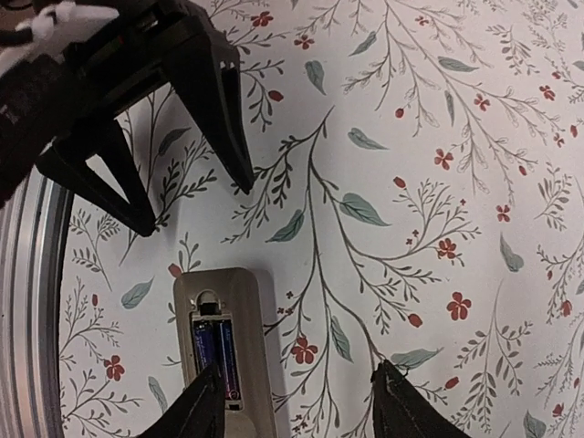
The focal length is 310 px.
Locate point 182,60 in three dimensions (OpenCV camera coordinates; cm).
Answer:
(-4.4, -6.1, 10.6)

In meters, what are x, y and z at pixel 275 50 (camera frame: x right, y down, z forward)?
(-0.014, -0.124, 0.211)

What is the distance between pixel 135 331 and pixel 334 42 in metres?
0.248

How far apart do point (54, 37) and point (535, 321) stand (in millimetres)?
312

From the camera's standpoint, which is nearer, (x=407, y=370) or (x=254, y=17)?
(x=407, y=370)

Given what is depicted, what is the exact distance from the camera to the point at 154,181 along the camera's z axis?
196 millimetres

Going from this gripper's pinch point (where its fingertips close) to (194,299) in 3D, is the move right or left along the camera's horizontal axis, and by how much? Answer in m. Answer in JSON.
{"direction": "left", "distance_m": 0.053}

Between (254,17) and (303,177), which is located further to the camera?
(254,17)

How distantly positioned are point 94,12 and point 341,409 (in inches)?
9.44

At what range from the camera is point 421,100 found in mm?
193

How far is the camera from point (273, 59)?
209 millimetres

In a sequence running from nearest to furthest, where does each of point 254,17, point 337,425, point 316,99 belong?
point 337,425
point 316,99
point 254,17

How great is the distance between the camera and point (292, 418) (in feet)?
0.518

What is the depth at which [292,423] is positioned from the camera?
157mm

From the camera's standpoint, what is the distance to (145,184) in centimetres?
19.6

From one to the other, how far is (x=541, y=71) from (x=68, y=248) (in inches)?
16.35

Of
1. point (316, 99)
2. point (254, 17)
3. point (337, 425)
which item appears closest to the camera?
point (337, 425)

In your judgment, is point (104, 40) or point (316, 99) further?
point (316, 99)

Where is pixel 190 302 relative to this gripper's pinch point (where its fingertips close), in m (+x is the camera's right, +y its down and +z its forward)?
(-0.056, -0.007, 0.063)

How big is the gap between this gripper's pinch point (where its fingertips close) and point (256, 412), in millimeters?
74

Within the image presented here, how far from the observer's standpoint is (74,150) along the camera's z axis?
0.436 feet

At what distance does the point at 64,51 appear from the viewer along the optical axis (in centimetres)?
10.2

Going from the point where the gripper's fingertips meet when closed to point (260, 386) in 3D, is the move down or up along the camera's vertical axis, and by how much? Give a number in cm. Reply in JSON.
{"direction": "down", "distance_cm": 3.7}

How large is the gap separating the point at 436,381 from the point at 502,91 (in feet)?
0.697

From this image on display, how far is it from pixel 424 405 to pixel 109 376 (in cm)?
20.3

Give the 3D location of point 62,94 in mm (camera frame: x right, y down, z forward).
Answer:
(-68, -36, 69)

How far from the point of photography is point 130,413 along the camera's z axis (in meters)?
0.164
